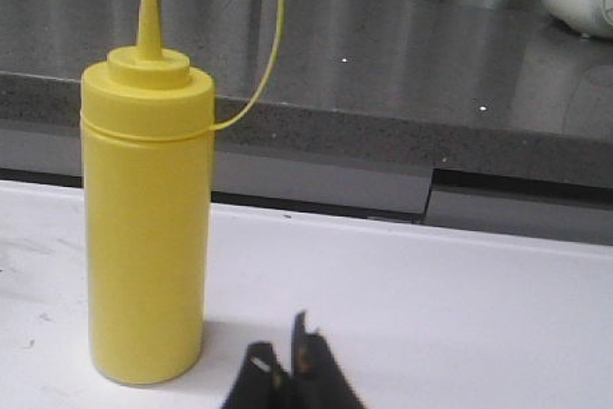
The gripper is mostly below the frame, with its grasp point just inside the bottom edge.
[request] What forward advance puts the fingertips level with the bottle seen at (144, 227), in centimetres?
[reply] 19.1 centimetres
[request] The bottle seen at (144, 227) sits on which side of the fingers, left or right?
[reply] left
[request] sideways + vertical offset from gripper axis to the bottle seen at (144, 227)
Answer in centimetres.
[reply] left 6.7 centimetres; down 4.6 centimetres
